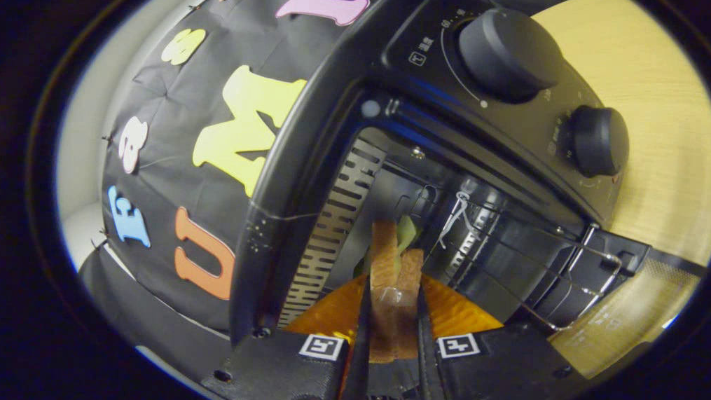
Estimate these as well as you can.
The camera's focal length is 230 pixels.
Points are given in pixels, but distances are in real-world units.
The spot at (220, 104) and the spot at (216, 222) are 397 mm apart.
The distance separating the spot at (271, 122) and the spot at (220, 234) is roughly 386 mm.
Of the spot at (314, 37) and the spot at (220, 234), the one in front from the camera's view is the spot at (314, 37).
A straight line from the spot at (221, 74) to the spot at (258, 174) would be 436 mm long.
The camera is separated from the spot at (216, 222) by 581 mm.
